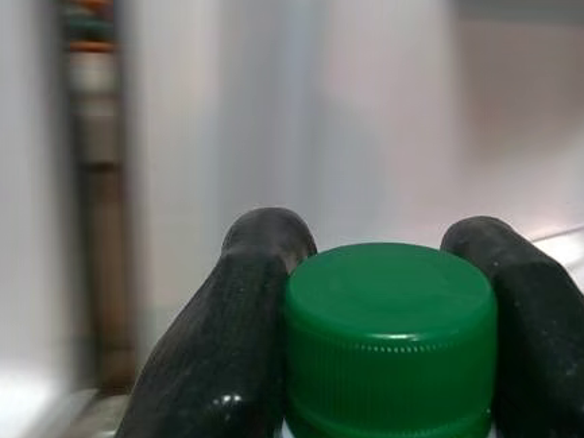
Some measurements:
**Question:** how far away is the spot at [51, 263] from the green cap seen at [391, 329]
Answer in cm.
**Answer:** 27.3 cm.

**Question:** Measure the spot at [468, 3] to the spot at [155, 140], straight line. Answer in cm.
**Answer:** 18.0 cm.

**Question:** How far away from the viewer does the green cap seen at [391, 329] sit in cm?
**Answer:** 6.1 cm.

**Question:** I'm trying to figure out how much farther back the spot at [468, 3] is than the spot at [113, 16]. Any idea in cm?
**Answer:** 6.1 cm.

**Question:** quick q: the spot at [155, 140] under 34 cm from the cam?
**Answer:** Yes.

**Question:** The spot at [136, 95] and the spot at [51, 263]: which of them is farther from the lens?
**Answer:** The spot at [51, 263].

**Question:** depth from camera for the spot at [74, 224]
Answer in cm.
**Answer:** 29.1 cm.

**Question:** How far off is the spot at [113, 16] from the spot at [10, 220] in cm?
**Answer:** 11.9 cm.

